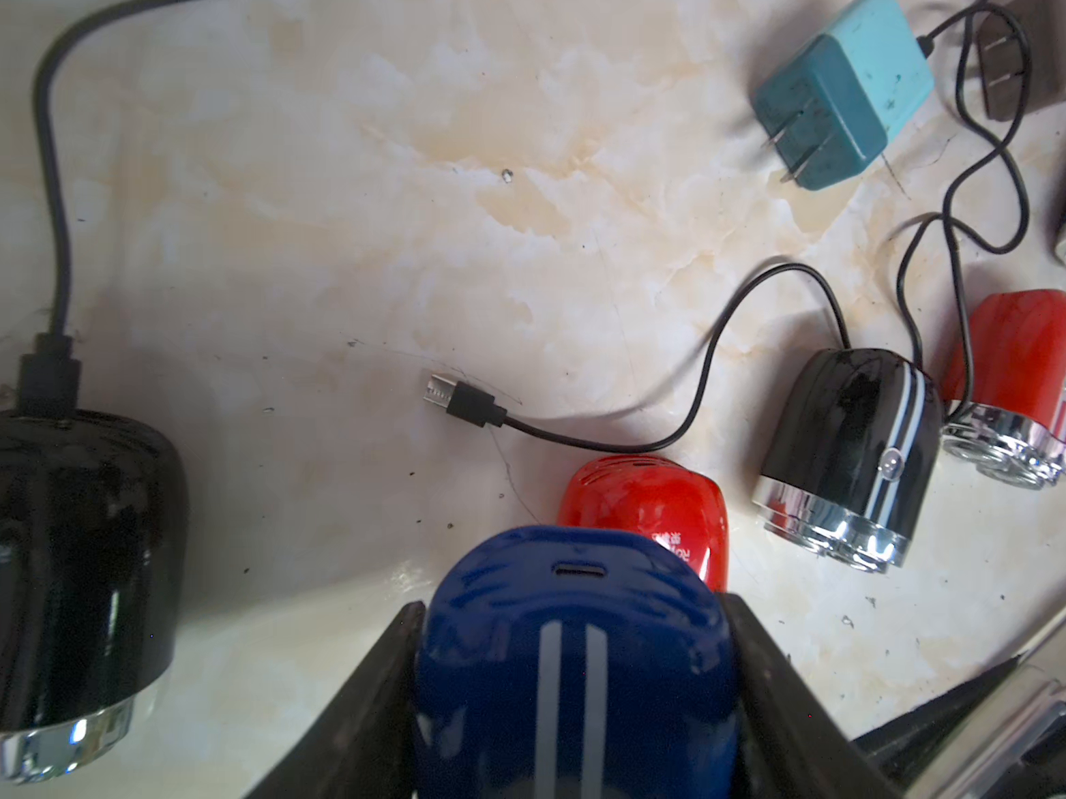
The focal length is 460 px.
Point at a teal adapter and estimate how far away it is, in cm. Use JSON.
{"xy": [836, 104], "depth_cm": 14.4}
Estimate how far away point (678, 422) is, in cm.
16.3
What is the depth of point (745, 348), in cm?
16.9
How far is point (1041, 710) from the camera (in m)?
0.205
